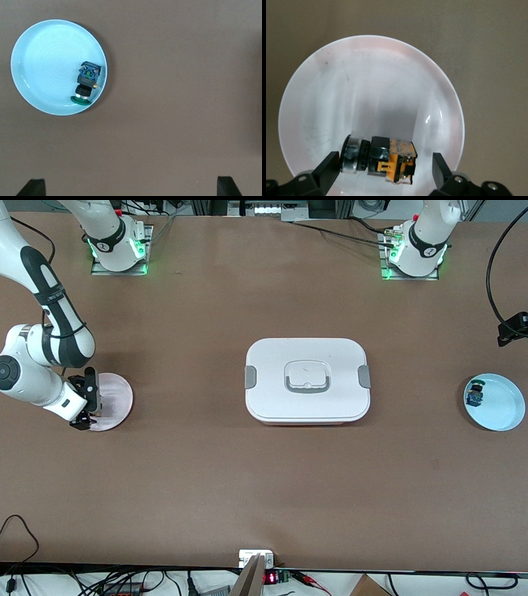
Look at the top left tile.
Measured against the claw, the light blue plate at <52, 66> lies left.
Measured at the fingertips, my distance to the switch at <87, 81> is 386 mm.
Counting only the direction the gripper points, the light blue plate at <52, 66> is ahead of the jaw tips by 403 mm.
